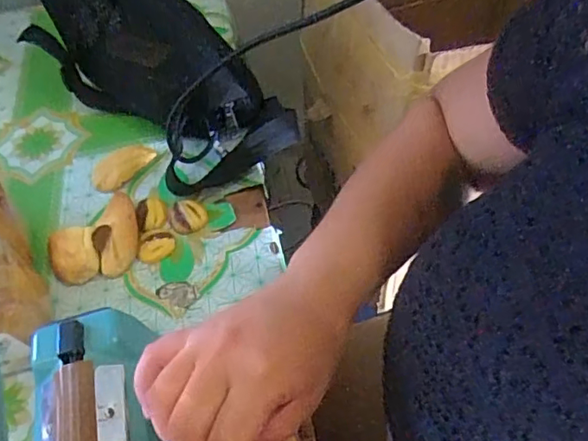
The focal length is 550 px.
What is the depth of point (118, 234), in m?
0.489
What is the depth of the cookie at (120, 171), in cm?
55.2
